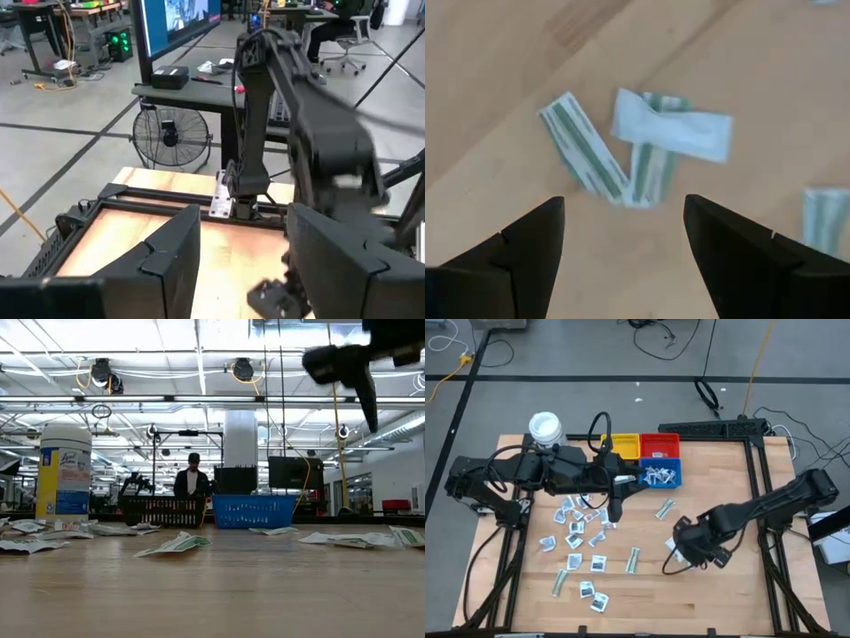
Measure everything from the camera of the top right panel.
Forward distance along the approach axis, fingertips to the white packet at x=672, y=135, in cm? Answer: 10.2 cm
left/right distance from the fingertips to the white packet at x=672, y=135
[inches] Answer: right 1.7 in
